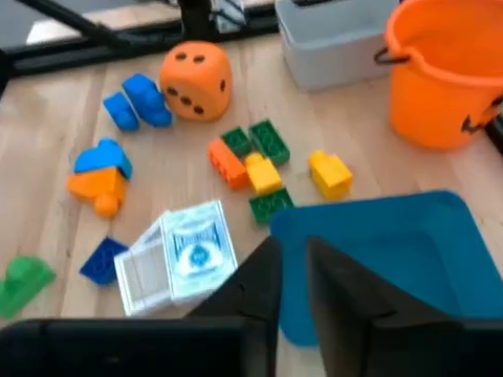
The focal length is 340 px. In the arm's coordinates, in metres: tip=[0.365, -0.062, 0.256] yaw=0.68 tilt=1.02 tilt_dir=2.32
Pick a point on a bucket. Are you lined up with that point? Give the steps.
Bucket: at (471, 68)
Where the gripper would land if lowered vertically: below the picture
Error right in the picture ≈ 0.245 m
Error up in the picture ≈ 0.334 m
Picture right, in the arm's axes = (cos(yaw), sin(yaw)) = (cos(0.68), sin(0.68)) = (0.778, 0.629)
Picture up, in the arm's axes = (-sin(yaw), cos(yaw)) = (-0.629, 0.778)
Move = error right * picture right + error up * picture up = 0.245 * (0.778, 0.629) + 0.334 * (-0.629, 0.778) = (-0.019, 0.414) m
Target = tip + move = (0.365, -0.062) + (-0.019, 0.414) = (0.346, 0.352) m
Distance to move = sqrt((-0.019)^2 + 0.414^2) = 0.414 m
Lined up (within 0.02 m)? 0.414 >= 0.02, so no
